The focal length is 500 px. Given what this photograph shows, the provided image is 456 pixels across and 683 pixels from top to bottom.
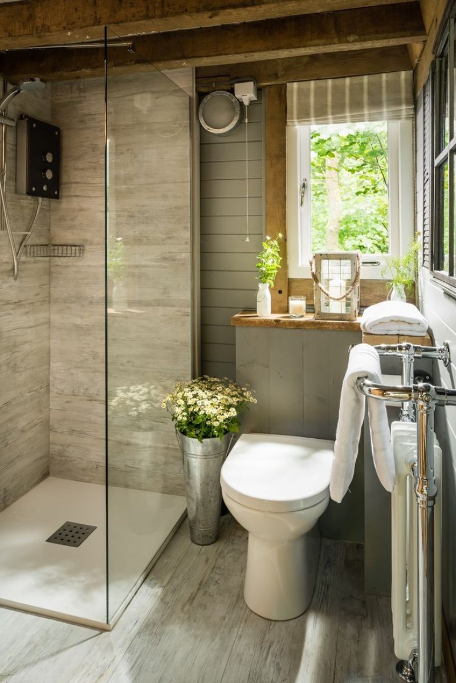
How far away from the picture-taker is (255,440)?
2283 mm

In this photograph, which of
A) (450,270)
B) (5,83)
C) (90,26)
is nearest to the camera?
(450,270)

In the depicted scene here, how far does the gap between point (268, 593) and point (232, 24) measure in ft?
7.89

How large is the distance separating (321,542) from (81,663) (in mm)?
1210

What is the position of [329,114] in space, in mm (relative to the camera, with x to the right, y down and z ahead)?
(498, -1107, 2459)

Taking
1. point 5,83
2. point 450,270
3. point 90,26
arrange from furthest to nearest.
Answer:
point 5,83 > point 90,26 > point 450,270

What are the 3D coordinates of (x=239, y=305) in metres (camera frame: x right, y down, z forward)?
(0.06, -0.19, 2.70)

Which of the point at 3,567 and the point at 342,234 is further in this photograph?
the point at 342,234

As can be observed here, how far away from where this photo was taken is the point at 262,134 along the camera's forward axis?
2574 millimetres

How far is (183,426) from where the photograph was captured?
2.31 m

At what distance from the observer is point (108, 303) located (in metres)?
1.81

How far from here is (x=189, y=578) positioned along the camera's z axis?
6.92 feet

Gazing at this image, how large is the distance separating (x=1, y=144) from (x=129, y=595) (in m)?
2.16

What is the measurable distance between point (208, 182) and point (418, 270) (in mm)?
1165

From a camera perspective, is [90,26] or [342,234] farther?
[342,234]

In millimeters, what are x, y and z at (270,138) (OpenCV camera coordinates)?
(216, -1027, 2553)

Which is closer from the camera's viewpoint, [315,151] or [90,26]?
[90,26]

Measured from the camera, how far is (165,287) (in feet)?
7.63

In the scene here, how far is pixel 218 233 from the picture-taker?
2682mm

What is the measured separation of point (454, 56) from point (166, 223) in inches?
50.8

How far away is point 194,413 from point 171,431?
6.6 inches

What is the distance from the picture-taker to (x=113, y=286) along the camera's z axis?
1847 millimetres

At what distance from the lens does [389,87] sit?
2.38 m
